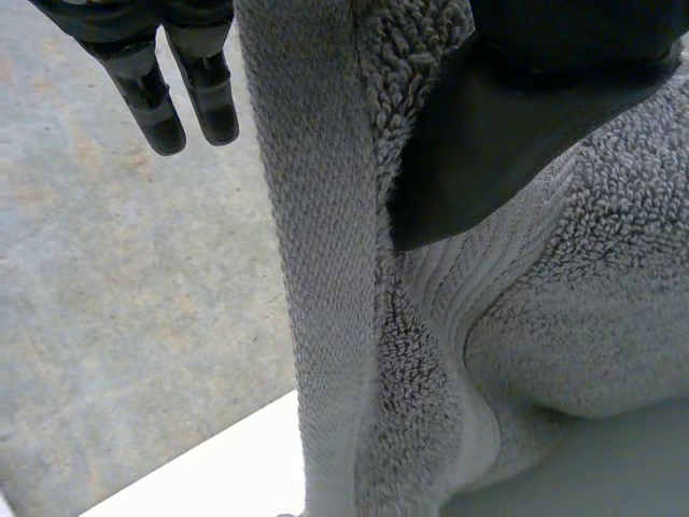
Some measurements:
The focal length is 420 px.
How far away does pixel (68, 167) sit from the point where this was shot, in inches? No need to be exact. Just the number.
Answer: 22
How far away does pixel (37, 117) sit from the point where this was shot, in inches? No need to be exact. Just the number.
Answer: 22
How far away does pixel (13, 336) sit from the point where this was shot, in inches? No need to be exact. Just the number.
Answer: 21
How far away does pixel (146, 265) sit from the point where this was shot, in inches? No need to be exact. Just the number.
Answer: 24
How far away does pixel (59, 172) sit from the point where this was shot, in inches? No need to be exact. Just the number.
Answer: 22
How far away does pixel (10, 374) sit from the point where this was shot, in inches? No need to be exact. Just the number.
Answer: 21
